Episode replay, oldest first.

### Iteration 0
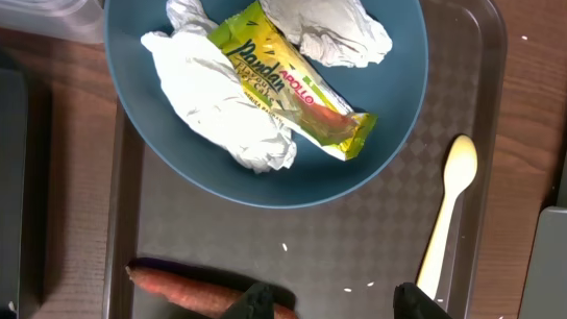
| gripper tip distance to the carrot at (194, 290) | 17.7 cm. |
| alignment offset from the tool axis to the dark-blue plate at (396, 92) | 5.0 cm right, 2.0 cm up. |
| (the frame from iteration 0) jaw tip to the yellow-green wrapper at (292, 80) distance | 18.8 cm. |

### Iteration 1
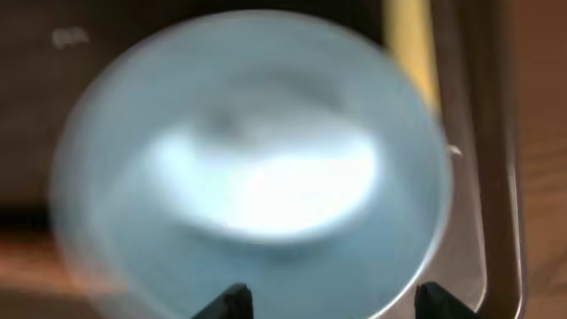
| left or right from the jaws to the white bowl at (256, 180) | Left. |

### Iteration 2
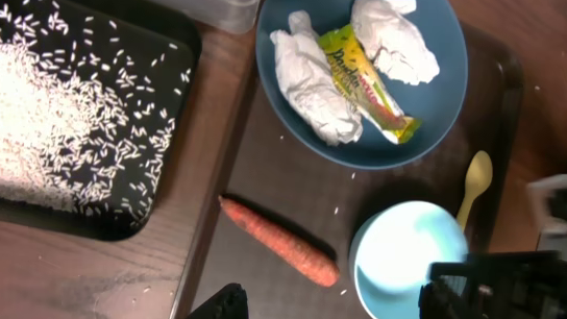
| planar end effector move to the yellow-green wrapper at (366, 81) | 3.5 cm right, 1.3 cm up. |
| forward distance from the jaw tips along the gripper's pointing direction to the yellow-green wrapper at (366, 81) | 27.2 cm. |
